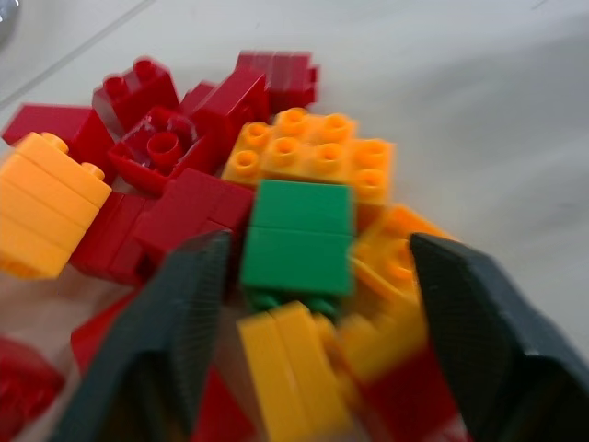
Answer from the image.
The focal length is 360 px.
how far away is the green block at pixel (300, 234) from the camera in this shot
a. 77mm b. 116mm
b.
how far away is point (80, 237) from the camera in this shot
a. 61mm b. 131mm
b.
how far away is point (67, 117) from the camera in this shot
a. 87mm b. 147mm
b.
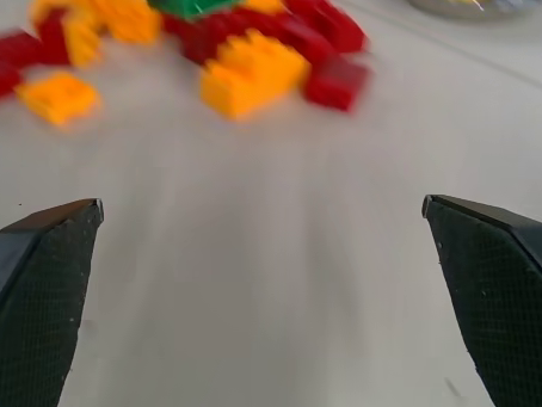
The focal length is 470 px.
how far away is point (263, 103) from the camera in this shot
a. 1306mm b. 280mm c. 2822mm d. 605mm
b.
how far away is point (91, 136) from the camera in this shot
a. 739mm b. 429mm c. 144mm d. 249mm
d.
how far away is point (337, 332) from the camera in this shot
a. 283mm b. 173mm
b.
